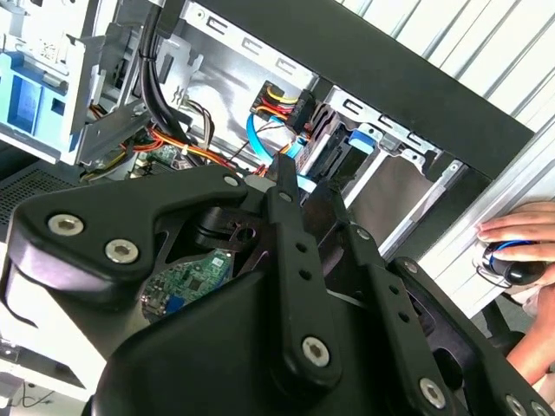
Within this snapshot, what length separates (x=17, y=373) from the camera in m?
0.35

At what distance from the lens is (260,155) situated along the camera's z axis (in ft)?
0.76

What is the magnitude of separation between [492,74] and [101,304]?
41.6 cm

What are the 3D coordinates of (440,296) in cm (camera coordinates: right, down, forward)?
(5.4, 3.0, 11.1)

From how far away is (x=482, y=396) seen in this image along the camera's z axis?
8.3cm

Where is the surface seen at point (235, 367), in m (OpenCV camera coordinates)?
(-0.007, 0.030, 0.062)

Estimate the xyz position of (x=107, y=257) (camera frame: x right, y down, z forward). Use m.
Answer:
(-0.033, 0.010, 0.066)

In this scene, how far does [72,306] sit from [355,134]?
0.20m

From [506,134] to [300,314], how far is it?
200mm

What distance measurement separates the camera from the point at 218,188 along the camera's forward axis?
10.3cm

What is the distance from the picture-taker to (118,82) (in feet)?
1.20

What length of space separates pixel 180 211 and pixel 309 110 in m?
0.14

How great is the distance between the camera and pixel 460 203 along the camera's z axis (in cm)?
22.9

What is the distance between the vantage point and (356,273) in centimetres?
10.6

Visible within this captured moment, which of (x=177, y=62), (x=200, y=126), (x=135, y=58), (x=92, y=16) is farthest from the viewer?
(x=200, y=126)

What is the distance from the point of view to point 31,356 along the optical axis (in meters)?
0.36

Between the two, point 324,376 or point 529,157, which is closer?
point 324,376

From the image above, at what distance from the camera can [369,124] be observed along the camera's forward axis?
222mm

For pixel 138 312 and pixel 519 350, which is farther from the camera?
pixel 519 350

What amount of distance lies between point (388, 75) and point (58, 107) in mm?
206

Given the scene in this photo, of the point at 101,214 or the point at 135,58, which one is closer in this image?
the point at 101,214

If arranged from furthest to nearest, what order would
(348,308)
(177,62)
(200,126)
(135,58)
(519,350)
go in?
(519,350)
(200,126)
(177,62)
(135,58)
(348,308)

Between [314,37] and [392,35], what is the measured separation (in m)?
0.20
